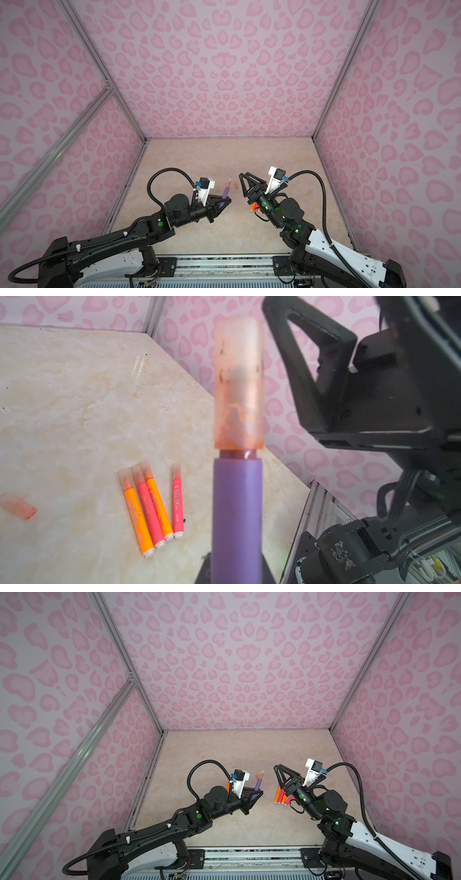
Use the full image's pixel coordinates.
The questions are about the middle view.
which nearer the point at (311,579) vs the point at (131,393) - The point at (311,579).
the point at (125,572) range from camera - 29cm.
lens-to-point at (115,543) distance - 31cm.
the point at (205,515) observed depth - 41cm.
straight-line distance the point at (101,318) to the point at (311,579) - 79cm.
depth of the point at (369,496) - 65cm.
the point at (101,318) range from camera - 65cm.
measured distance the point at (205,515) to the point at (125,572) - 15cm.
